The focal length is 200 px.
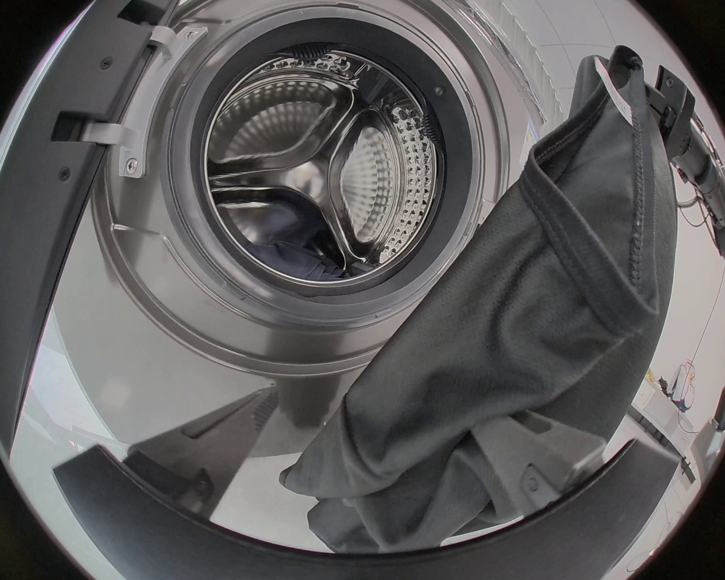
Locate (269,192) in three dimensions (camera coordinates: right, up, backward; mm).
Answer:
(-188, 195, -350)

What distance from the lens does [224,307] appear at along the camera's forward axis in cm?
15.1

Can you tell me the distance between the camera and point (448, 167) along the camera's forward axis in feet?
0.747

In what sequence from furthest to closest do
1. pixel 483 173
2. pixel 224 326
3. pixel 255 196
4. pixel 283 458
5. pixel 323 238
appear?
1. pixel 323 238
2. pixel 255 196
3. pixel 283 458
4. pixel 483 173
5. pixel 224 326

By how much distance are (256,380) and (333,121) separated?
49.2 cm

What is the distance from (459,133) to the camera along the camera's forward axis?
0.183 meters

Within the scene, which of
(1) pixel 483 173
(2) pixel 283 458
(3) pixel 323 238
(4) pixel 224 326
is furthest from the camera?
(3) pixel 323 238

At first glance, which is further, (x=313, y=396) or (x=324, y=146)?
(x=324, y=146)

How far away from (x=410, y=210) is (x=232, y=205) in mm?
406

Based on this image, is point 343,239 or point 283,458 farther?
point 343,239

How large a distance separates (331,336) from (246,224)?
1.062 feet

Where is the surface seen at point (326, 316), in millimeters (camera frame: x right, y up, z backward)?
(-36, -27, -193)

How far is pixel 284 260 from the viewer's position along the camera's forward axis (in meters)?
0.332

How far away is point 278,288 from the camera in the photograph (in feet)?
0.665

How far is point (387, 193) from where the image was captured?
48.9 centimetres

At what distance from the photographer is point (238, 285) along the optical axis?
0.470ft

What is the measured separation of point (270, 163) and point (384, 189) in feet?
0.935

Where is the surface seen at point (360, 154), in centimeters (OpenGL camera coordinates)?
(-0.6, 31.9, -40.8)

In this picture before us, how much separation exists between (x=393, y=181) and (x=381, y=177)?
35 mm

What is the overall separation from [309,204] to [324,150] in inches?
4.75

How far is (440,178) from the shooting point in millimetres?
254

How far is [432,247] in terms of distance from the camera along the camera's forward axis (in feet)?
0.822

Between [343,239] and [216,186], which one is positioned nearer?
[216,186]
